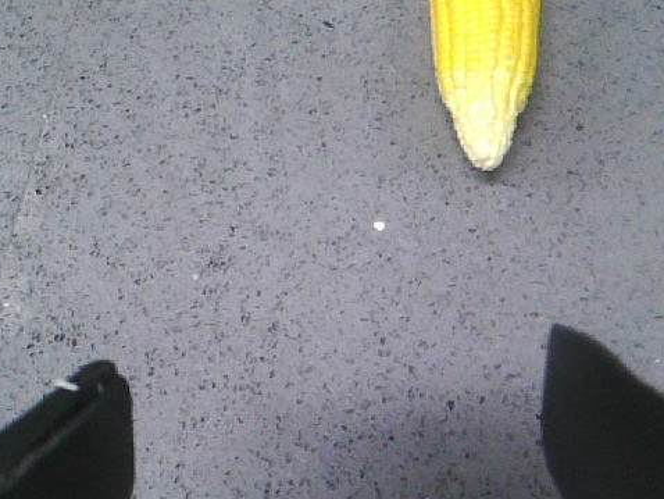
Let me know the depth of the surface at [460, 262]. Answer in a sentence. From the lens, the surface at [460, 262] is about 27.6 cm away.
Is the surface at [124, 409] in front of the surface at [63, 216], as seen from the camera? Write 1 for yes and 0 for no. 1
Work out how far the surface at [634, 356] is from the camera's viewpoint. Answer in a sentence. The surface at [634, 356] sits 26.0 cm from the camera.
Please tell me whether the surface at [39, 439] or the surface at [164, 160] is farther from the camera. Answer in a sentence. Between the surface at [39, 439] and the surface at [164, 160], the one lying at greater depth is the surface at [164, 160].
